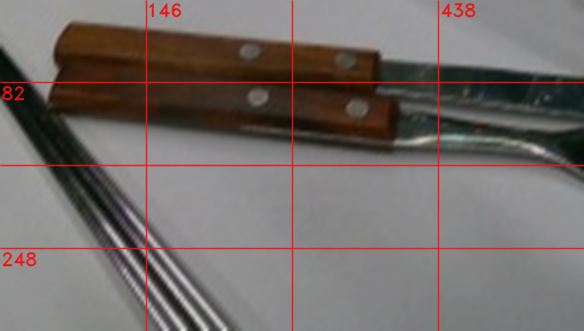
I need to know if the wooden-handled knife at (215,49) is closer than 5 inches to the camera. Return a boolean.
False

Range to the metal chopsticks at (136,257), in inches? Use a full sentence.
From the look of it, the metal chopsticks at (136,257) are 6.2 inches from the camera.

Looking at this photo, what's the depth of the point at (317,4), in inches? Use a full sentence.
The point at (317,4) has a depth from the camera of 8.4 inches.

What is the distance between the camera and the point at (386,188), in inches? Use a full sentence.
The z-distance from the camera to the point at (386,188) is 6.7 inches.

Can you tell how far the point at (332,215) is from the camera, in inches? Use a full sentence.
The distance from the camera to the point at (332,215) is 6.5 inches.

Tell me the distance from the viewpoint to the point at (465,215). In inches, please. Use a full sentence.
From the viewpoint of this photo, the point at (465,215) is 6.4 inches away.

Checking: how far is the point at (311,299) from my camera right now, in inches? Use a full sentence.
From the lens, the point at (311,299) is about 6.0 inches away.

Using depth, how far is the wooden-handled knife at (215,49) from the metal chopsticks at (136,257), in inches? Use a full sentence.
The metal chopsticks at (136,257) lie at a distance from the wooden-handled knife at (215,49) of about 2.6 inches.

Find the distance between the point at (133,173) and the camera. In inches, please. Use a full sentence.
The point at (133,173) lies at roughly 6.9 inches from the camera.

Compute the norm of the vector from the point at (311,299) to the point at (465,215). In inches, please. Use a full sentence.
The distance separating the point at (311,299) and the point at (465,215) is roughly 1.7 inches.

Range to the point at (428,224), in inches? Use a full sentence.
Measured from the camera, the point at (428,224) is 6.4 inches away.

